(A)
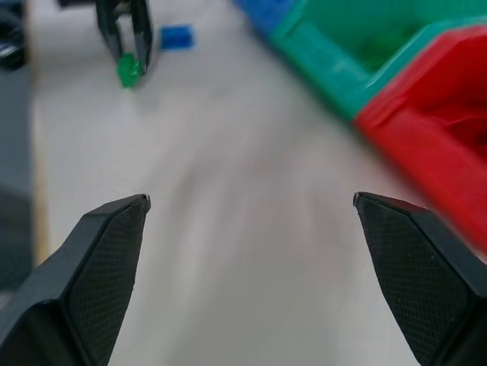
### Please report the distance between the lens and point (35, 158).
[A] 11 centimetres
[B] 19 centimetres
[B] 19 centimetres

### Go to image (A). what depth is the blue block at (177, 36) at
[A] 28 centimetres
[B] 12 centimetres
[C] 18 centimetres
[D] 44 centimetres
[A] 28 centimetres

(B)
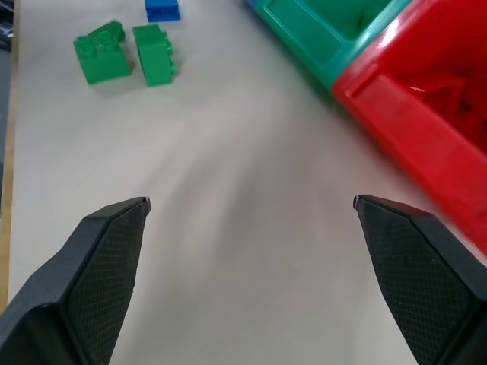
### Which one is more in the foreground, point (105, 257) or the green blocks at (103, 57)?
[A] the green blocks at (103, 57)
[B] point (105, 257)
[B] point (105, 257)

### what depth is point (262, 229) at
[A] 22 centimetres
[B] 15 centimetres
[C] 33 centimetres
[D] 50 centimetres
[B] 15 centimetres

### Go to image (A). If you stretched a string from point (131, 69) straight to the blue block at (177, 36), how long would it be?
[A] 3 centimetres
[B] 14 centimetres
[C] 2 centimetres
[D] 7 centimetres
[D] 7 centimetres

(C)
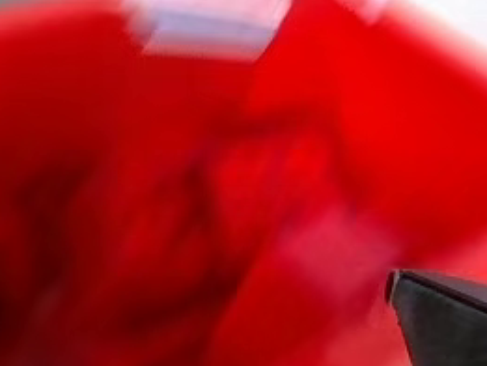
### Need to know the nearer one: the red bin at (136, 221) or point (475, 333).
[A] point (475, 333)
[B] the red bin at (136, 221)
[A] point (475, 333)

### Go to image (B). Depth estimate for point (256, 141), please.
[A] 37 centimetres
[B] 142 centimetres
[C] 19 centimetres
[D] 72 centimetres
[C] 19 centimetres

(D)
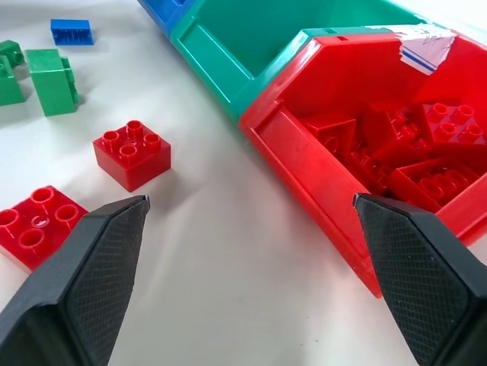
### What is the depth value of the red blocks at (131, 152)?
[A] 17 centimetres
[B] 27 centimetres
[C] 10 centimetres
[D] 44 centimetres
[A] 17 centimetres

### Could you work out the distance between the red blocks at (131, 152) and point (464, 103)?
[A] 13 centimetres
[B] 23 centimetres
[B] 23 centimetres

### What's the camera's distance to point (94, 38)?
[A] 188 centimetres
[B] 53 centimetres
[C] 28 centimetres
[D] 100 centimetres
[C] 28 centimetres

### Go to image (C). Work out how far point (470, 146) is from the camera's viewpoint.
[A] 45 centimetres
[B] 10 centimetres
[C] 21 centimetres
[C] 21 centimetres

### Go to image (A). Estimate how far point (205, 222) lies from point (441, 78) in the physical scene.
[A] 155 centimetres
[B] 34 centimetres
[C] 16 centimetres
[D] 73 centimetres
[C] 16 centimetres

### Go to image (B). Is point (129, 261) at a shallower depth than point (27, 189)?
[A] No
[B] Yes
[B] Yes

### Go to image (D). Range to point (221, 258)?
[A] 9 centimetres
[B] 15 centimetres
[B] 15 centimetres

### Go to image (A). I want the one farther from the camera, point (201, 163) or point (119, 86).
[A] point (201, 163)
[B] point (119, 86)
[B] point (119, 86)

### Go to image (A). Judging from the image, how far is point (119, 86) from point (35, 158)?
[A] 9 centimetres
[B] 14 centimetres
[A] 9 centimetres

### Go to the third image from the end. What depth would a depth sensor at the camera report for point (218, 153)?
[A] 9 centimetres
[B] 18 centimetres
[B] 18 centimetres

